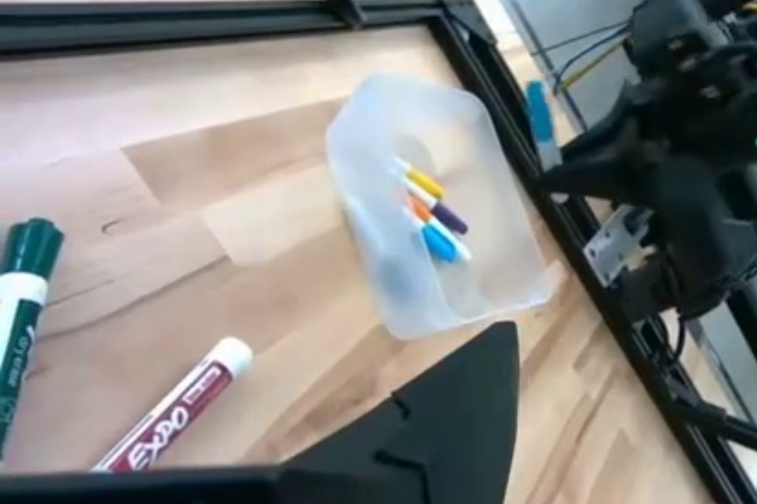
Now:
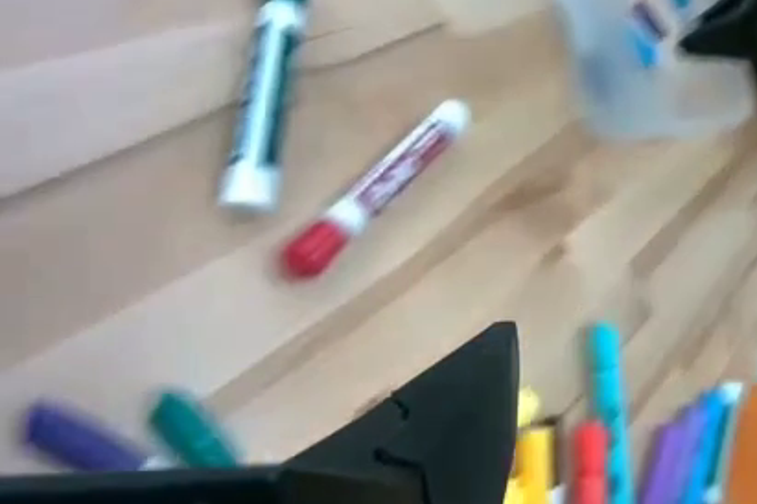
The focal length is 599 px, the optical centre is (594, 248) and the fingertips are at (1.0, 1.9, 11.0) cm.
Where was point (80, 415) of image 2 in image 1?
out of view
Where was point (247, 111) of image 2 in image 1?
out of view
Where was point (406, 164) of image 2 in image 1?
[176, 414]
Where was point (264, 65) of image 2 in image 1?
out of view
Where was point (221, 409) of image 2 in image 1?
out of view
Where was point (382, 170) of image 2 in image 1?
[144, 428]
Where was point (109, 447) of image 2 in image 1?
out of view
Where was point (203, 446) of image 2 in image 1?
out of view
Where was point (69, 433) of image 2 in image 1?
out of view
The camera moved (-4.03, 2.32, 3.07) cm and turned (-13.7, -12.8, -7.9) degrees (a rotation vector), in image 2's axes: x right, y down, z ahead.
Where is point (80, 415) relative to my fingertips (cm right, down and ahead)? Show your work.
In image 1: out of view, so can't triangulate
Depth: about 20.3 cm
Right of the camera: about -17.7 cm
Down from the camera: about 5.8 cm
Offset = (right, down, depth) - fingertips = (-17.7, 5.8, 20.3) - (1.0, 1.9, 11.0) = (-18.7, 3.9, 9.3) cm
Between the fingers? no
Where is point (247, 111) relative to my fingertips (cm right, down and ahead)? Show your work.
In image 1: out of view, so can't triangulate
Depth: about 24.2 cm
Right of the camera: about -14.2 cm
Down from the camera: about -5.6 cm
Offset = (right, down, depth) - fingertips = (-14.2, -5.6, 24.2) - (1.0, 1.9, 11.0) = (-15.2, -7.5, 13.2) cm
Between the fingers? no
